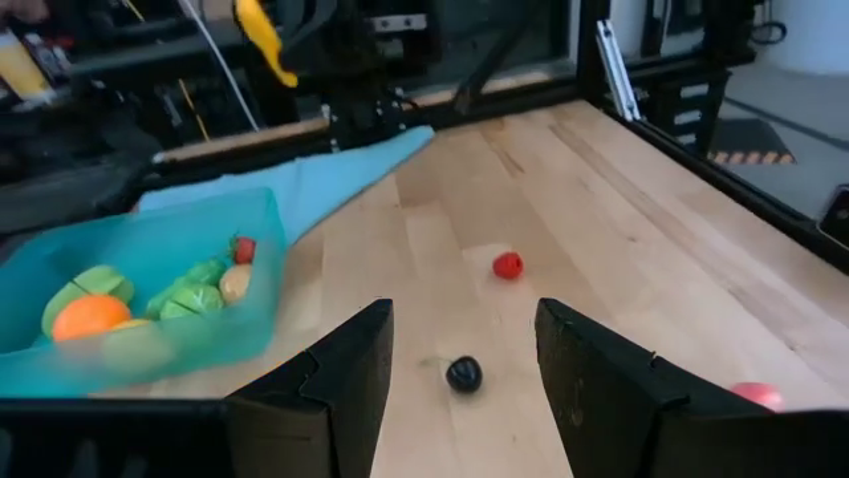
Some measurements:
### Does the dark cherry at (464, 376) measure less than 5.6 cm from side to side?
yes

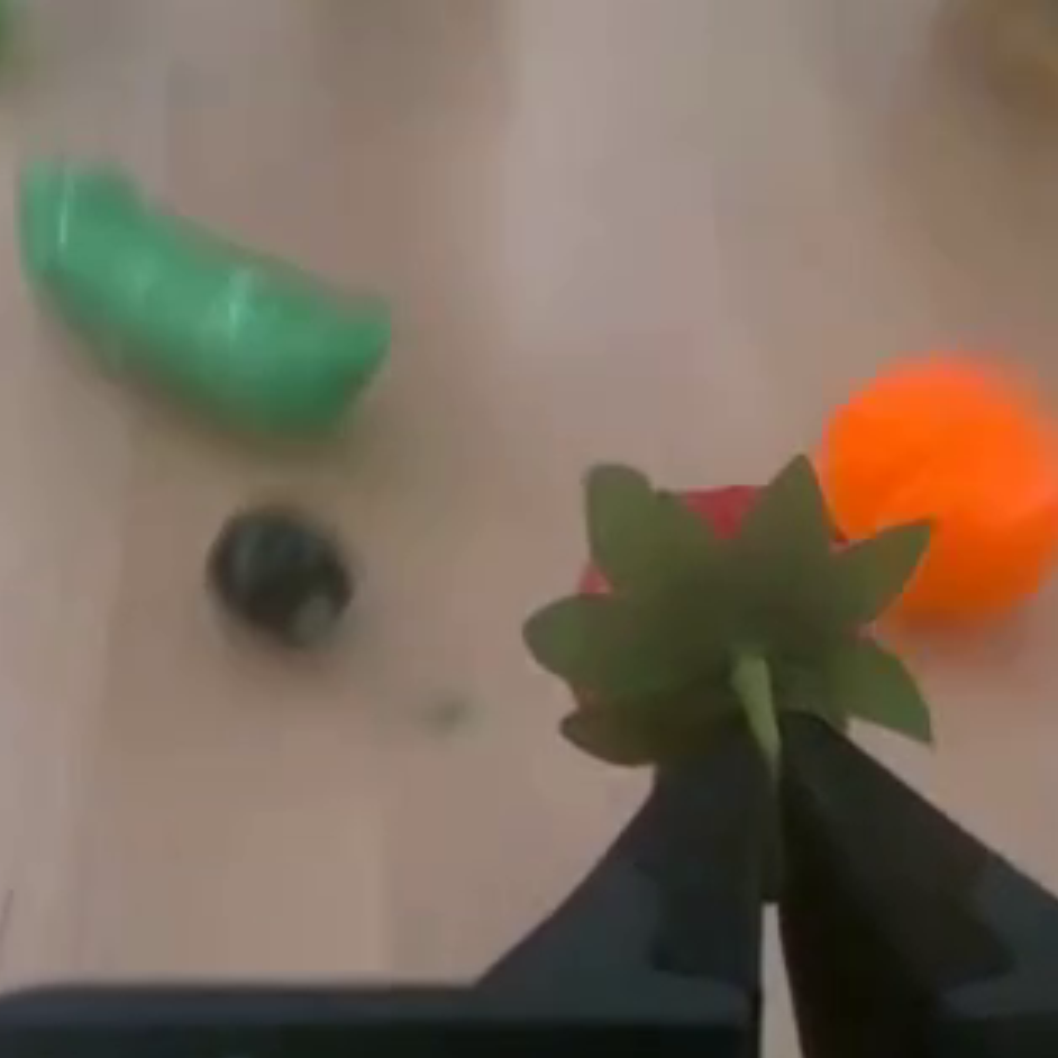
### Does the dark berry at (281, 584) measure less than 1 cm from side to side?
no

